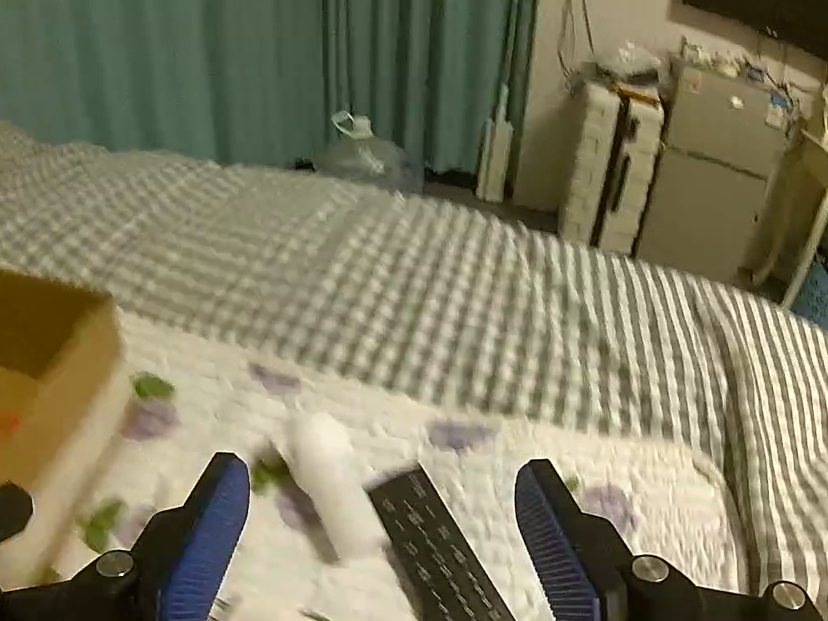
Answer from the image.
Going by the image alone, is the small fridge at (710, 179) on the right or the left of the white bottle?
Right
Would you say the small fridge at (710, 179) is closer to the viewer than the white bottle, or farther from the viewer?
Farther
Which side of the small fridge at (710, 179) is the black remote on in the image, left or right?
Left
